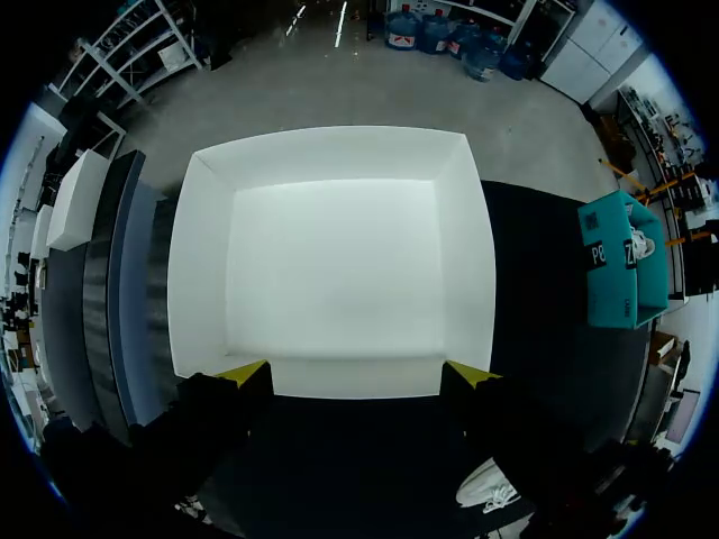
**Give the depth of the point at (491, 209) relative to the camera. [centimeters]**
38.1 cm.

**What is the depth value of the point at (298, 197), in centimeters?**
37.9 cm.

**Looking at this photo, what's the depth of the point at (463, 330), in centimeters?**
29.0 cm.

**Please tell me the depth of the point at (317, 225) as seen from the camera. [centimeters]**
37.4 cm.

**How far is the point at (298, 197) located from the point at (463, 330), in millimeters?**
331 mm.

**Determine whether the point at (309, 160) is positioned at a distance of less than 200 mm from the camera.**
No.

